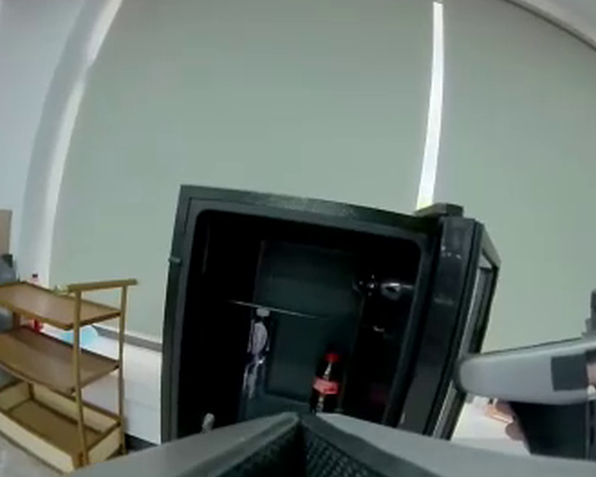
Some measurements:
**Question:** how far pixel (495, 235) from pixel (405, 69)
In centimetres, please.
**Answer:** The distance is about 83.4 cm.

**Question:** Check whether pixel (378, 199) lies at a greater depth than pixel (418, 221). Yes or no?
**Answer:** Yes

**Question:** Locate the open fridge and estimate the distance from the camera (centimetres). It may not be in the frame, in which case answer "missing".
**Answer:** (266, 302), 67.8 cm

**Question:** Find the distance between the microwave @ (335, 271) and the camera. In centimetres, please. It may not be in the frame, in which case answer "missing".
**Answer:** missing

